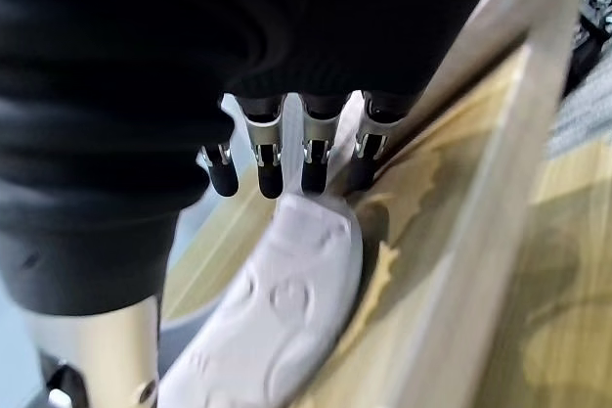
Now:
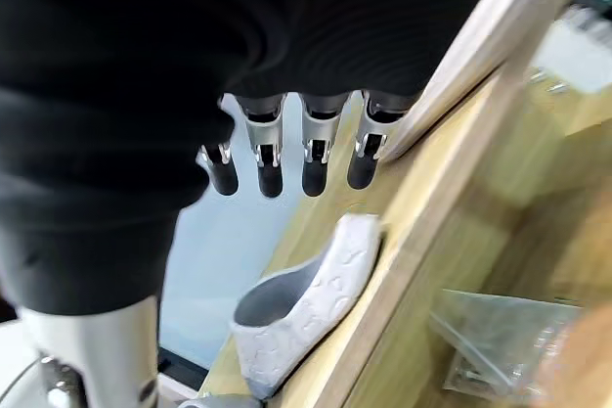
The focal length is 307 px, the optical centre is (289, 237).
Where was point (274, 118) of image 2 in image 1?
on the gripper
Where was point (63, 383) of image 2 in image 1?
on the gripper
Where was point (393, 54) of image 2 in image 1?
on the gripper
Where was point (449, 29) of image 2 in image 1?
on the gripper
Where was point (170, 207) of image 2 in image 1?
on the gripper
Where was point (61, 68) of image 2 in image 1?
on the gripper
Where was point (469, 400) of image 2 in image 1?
out of view
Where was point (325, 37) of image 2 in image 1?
on the gripper
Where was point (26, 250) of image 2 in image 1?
on the gripper
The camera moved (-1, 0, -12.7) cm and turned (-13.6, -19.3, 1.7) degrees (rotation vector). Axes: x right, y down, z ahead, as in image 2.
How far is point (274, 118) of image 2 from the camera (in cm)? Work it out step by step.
Match in image 1: it moves with the camera, so can't triangulate
Depth by eye: about 13.7 cm
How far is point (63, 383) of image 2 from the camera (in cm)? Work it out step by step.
Match in image 1: it moves with the camera, so can't triangulate
Depth by eye: about 6.5 cm
